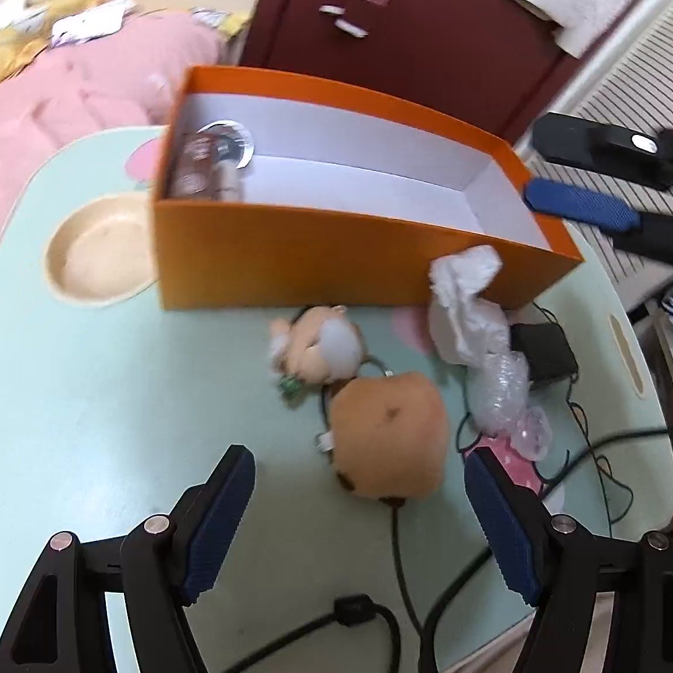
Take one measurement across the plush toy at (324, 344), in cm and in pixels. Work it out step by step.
Real size ≈ 4.2 cm
Endpoints: (272, 363), (359, 333)
Apparent size = √((359 - 272)² + (363 - 333)²) = 92 px
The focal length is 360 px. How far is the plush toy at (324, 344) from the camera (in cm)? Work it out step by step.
Depth = focal length × real size / apparent size = 360 × 4.2 / 92 = 16.4 cm
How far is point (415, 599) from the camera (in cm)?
15.2
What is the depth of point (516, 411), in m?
0.191
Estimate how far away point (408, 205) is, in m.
0.250
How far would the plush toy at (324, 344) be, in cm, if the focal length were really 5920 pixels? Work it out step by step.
Depth = focal length × real size / apparent size = 5920 × 4.2 / 92 = 270.3 cm
